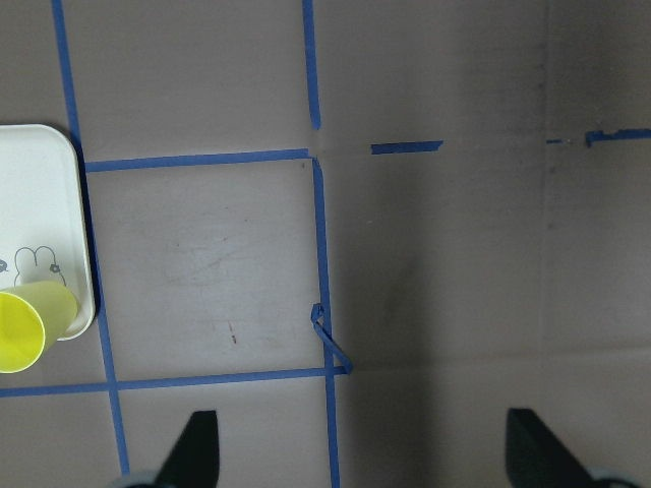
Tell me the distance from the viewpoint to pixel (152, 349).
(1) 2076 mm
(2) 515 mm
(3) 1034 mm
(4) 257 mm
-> 2
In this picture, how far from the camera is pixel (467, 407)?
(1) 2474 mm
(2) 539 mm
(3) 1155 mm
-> 2
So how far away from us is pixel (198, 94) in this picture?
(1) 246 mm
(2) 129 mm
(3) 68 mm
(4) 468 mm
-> 4
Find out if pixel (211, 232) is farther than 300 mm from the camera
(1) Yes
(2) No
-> 1
